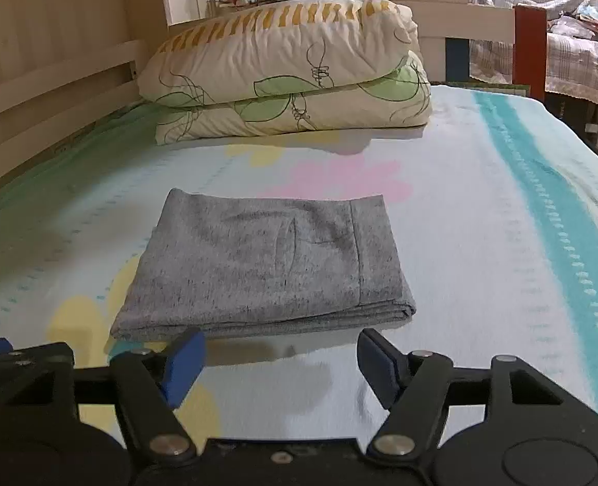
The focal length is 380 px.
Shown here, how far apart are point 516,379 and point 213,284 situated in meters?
0.328

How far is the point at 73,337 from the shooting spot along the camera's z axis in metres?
0.358

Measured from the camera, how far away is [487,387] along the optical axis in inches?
3.06

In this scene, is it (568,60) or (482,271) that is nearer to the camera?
(482,271)

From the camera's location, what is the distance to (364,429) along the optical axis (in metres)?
0.266

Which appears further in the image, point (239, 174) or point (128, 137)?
point (128, 137)

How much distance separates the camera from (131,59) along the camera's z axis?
3.643ft

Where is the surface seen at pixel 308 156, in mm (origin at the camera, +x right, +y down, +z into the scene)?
(17, -161, 705)

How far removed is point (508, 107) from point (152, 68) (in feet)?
3.046

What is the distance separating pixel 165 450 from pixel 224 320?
0.963 feet

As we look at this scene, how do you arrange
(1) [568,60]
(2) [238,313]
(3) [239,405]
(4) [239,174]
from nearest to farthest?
(3) [239,405] < (2) [238,313] < (4) [239,174] < (1) [568,60]

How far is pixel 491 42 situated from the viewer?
124.2 cm

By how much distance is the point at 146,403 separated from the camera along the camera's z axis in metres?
0.066

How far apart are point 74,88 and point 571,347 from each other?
124.6 cm

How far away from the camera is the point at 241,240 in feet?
1.431

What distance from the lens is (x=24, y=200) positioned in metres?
0.691

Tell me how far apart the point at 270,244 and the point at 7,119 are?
2.671 feet

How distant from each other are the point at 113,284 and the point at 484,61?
151.8 cm

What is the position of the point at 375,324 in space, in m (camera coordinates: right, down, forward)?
(0.072, 0.076, 0.347)

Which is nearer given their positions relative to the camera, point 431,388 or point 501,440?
point 501,440

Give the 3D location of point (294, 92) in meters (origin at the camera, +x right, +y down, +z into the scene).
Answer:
(-0.007, -0.320, 0.773)

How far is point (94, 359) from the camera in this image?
0.332 metres

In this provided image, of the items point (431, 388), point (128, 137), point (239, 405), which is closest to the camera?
point (431, 388)
